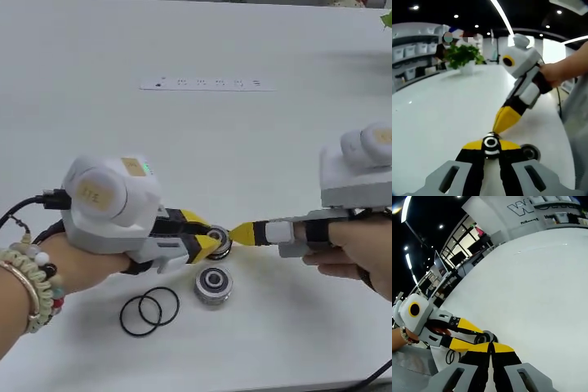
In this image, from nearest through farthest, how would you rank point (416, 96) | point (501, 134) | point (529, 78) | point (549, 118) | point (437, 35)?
point (529, 78)
point (501, 134)
point (549, 118)
point (416, 96)
point (437, 35)

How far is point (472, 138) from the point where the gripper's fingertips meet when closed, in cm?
5.0

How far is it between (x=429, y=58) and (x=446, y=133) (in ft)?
9.48

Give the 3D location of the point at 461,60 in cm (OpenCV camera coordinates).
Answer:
(-23.6, -31.3, 64.2)

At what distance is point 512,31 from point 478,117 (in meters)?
5.07

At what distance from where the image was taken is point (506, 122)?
125 mm

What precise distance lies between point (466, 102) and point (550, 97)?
0.33 m

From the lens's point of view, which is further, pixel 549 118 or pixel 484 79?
pixel 484 79

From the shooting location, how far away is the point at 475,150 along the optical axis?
0.251 ft

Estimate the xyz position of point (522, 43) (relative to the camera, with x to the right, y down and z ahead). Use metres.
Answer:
(0.063, -0.105, 0.134)

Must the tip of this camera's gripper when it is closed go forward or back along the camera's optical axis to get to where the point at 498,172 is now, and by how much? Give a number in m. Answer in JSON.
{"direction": "back", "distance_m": 0.027}

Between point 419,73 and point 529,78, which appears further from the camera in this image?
point 419,73

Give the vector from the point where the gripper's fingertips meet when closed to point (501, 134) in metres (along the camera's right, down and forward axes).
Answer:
(0.021, 0.009, 0.042)

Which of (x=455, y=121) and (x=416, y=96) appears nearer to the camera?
(x=455, y=121)

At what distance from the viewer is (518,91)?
0.14m

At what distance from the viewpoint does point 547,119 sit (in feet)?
0.61

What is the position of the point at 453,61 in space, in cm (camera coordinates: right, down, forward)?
(-31.7, -32.0, 65.3)

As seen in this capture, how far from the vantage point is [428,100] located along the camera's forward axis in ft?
0.96

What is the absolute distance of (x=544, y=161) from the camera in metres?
0.09

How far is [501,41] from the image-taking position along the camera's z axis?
4.48 meters

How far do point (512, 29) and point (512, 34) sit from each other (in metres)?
0.51

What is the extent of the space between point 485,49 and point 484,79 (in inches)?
199.60

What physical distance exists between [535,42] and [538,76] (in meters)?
5.52

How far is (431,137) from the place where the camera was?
137mm

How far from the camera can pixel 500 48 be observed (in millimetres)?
4647

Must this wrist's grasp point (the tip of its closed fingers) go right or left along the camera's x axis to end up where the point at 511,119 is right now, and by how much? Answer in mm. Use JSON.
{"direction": "right", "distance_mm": 30}

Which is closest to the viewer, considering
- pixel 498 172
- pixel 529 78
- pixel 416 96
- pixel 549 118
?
pixel 498 172
